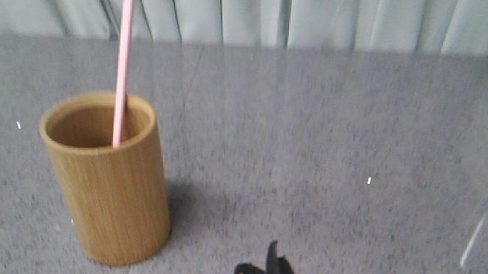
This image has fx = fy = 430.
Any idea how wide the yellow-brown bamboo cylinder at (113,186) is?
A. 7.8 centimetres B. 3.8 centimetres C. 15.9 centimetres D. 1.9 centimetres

A

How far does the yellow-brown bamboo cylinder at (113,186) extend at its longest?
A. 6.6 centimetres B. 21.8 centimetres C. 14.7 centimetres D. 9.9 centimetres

C

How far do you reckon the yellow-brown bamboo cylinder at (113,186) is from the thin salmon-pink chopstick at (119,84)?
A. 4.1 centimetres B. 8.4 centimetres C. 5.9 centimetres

B

